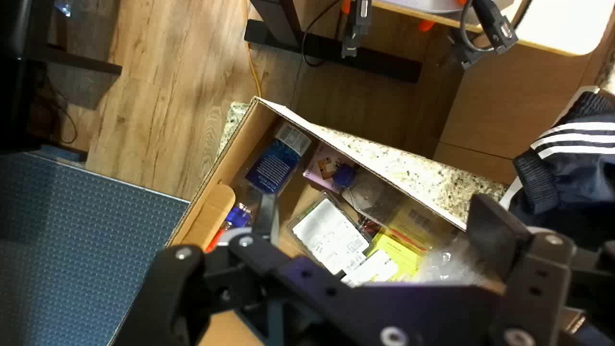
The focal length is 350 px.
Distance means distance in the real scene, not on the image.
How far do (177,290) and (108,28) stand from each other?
1.65m

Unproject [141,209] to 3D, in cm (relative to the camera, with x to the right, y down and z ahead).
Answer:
(-67.7, 14.4, 141.5)

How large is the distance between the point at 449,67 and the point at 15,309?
2.05 meters

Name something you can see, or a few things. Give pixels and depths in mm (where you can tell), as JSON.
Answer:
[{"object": "clear plastic case", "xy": [331, 232]}, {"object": "blue-labelled pack", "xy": [276, 166], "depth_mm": 498}, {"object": "yellow packet", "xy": [403, 253], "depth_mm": 557}, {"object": "speckled granite counter", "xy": [422, 178], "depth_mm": 591}]

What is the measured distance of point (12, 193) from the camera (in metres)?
1.40

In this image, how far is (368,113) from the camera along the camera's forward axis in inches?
56.30

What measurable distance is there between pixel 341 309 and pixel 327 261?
20.12 inches

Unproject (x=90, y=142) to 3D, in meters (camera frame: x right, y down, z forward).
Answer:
(-0.922, -0.132, 1.480)

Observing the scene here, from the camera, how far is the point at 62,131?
1.48 m

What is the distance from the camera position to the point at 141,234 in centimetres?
142.6

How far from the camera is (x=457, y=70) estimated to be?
1375 mm

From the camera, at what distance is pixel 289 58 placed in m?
1.40

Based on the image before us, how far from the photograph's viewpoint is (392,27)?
4.480ft

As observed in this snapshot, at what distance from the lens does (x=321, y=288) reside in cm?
8.6

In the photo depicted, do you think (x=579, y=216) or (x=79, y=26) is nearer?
(x=579, y=216)

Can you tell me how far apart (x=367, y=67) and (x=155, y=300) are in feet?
4.48

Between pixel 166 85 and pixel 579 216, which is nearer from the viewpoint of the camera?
pixel 579 216

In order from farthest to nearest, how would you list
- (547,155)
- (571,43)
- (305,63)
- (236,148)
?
(305,63) > (571,43) > (547,155) > (236,148)
